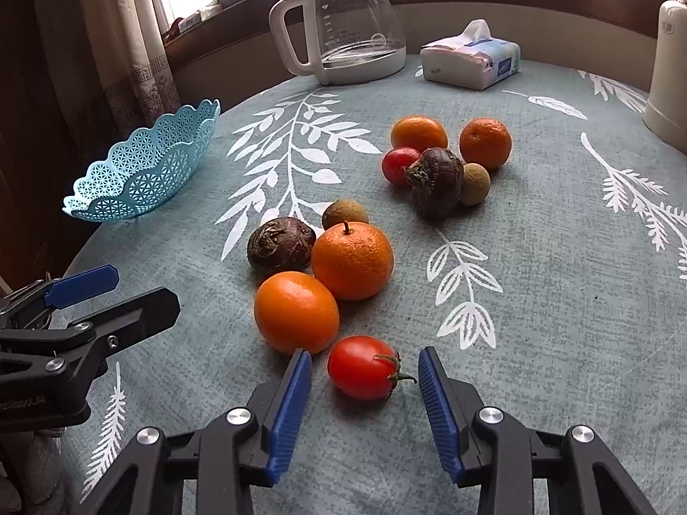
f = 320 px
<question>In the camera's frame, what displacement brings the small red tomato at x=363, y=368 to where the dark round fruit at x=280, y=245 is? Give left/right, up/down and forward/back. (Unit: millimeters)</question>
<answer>46 millimetres to the left / 50 millimetres up / 55 millimetres forward</answer>
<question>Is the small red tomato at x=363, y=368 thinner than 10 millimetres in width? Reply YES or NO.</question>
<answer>NO</answer>
